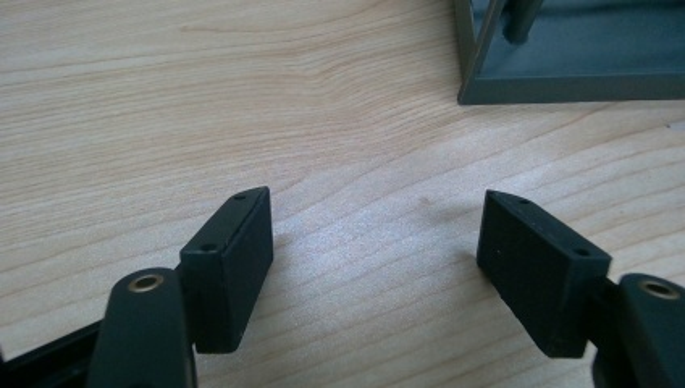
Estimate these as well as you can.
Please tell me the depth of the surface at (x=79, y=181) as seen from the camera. 121 millimeters.
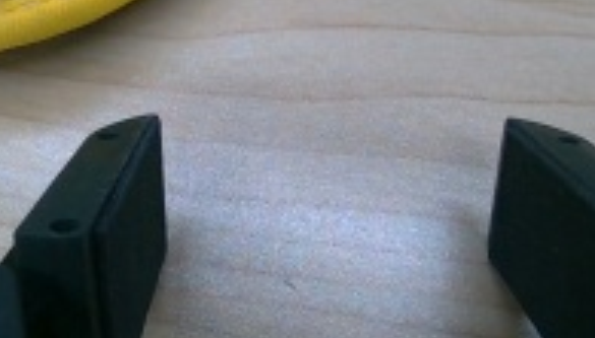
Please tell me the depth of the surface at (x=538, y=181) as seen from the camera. 86 millimeters.
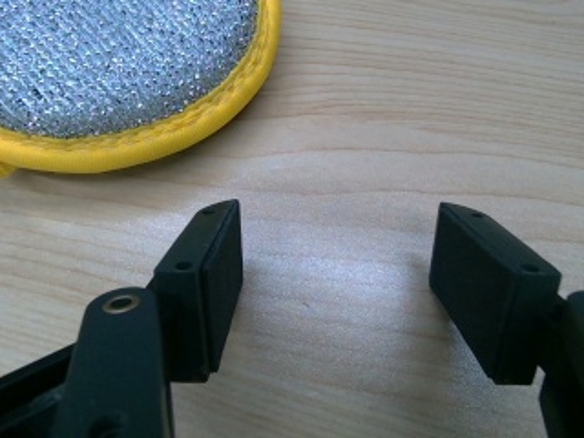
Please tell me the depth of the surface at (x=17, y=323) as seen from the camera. 107 millimeters.
